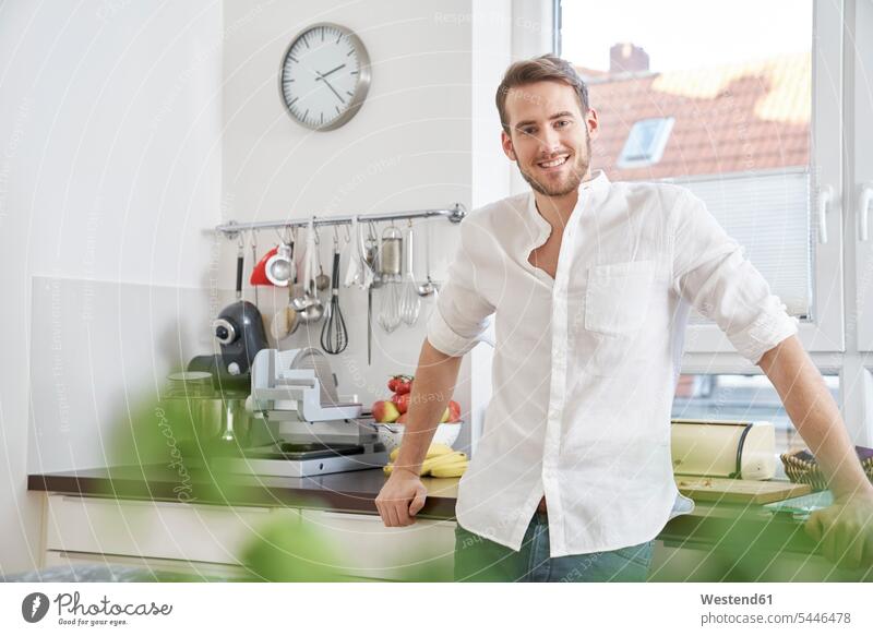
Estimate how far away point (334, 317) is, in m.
1.86
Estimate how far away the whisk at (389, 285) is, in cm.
180.9
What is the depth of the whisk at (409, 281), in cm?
179.7
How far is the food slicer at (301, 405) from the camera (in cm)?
165.9
